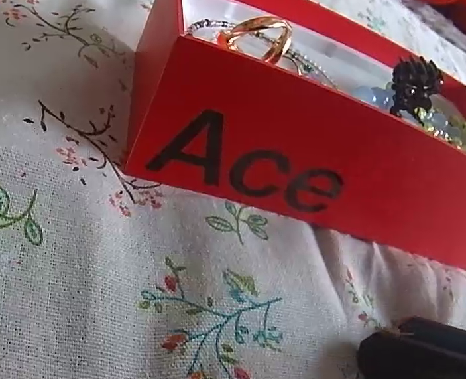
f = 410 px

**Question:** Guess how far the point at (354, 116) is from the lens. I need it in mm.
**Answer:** 163 mm

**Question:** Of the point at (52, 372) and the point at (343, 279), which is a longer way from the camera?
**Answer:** the point at (343, 279)

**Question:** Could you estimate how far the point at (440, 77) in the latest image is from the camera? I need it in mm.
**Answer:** 213 mm

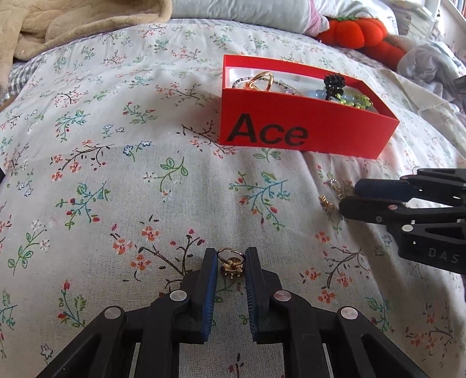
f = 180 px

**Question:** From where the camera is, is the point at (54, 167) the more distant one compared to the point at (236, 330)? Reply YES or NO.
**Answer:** YES

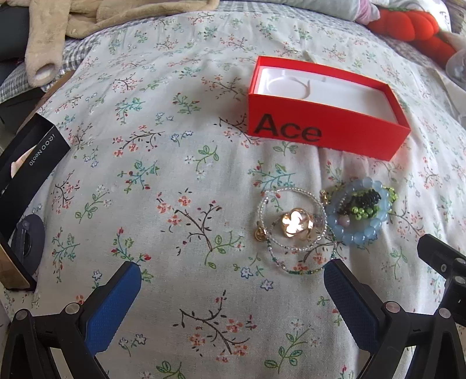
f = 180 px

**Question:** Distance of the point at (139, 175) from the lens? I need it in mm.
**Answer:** 199 mm

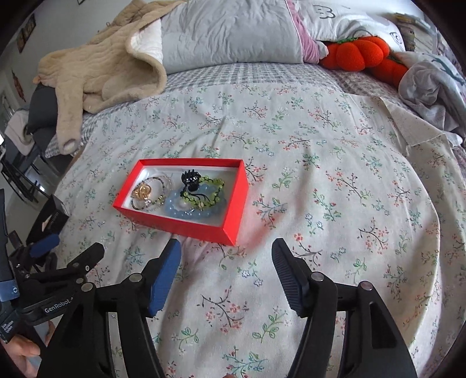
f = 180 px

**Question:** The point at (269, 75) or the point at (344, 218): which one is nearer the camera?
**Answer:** the point at (344, 218)

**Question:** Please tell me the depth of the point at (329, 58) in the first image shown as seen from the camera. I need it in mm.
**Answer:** 234 mm

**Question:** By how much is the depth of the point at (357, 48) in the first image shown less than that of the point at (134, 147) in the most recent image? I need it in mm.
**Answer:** 159 mm

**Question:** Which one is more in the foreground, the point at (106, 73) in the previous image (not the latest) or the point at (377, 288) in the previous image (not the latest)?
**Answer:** the point at (377, 288) in the previous image (not the latest)

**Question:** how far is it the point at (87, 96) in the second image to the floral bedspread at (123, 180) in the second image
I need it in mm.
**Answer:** 172 mm

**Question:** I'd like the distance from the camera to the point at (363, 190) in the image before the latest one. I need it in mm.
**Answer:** 190 mm

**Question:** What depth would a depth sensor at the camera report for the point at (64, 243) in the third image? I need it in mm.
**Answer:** 163 mm

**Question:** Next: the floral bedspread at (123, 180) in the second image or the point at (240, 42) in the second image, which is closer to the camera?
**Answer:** the floral bedspread at (123, 180) in the second image

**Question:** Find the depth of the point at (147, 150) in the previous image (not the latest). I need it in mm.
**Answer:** 215 mm

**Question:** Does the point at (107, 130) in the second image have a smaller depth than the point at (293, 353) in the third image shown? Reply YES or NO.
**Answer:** NO

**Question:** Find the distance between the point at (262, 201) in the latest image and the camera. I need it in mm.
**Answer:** 244 mm

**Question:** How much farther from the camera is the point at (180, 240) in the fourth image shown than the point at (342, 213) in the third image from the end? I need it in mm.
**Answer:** 79 mm

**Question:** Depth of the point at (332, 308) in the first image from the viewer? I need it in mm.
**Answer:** 167 mm

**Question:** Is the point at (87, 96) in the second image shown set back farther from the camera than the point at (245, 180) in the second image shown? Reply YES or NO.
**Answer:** YES

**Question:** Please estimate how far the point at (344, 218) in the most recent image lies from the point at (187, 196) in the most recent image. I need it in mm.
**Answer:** 210 mm

